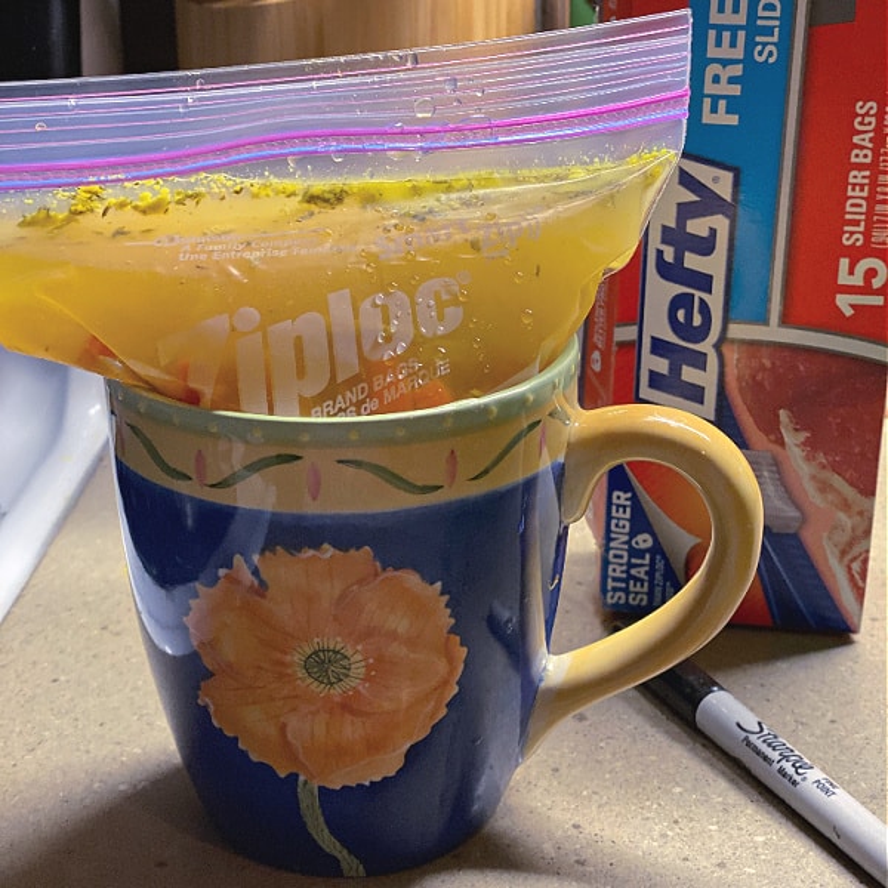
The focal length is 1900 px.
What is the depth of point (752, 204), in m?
0.482
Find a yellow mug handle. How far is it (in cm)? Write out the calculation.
Location: (696, 594)
Endpoints: (527, 754), (693, 416)
Apparent size = √((693 - 527)² + (754 - 416)²) = 377 px
True size ≈ 7.9 cm
Distance from the camera = focal length × true size / apparent size = 1900 × 7.9 / 377 = 39.8 cm
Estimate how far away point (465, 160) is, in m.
0.390
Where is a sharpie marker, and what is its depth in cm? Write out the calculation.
Location: (774, 764)
Endpoints: (665, 672), (887, 859)
Apparent size = √((887 - 665)² + (859 - 672)²) = 290 px
True size ≈ 6.8 cm
Distance from the camera = focal length × true size / apparent size = 1900 × 6.8 / 290 = 44.6 cm
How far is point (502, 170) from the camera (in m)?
0.395
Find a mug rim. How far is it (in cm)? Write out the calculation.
Location: (358, 425)
Endpoints: (110, 403), (563, 389)
Apparent size = √((563 - 110)² + (403 - 389)²) = 453 px
True size ≈ 8.9 cm
Distance from the camera = focal length × true size / apparent size = 1900 × 8.9 / 453 = 37.3 cm
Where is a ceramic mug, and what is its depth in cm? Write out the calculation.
Location: (392, 603)
Endpoints: (157, 674), (757, 492)
Apparent size = √((757 - 157)² + (674 - 492)²) = 627 px
True size ≈ 12.9 cm
Distance from the camera = focal length × true size / apparent size = 1900 × 12.9 / 627 = 39.1 cm
